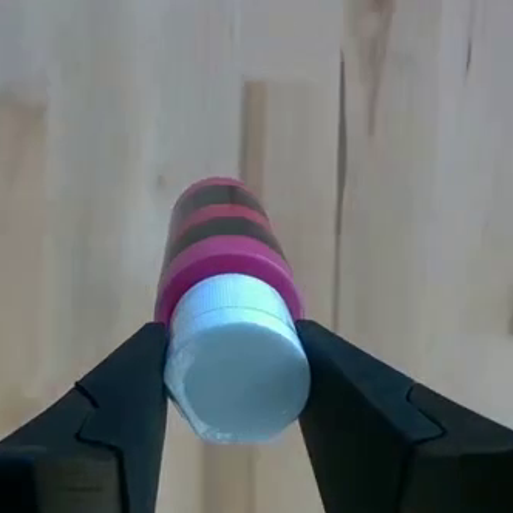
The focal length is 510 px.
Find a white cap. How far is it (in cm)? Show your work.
Location: (237, 374)
Opposite edges: (204, 279), (260, 441)
Size in pixels = √((260 − 204)² + (441 − 279)²) = 171 px
Real size ≈ 3.2 cm
Distance from the camera = focal length × real size / size in pixels = 510 × 3.2 / 171 = 9.5 cm
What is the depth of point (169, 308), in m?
0.107
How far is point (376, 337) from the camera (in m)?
0.225
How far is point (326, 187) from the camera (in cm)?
22.4
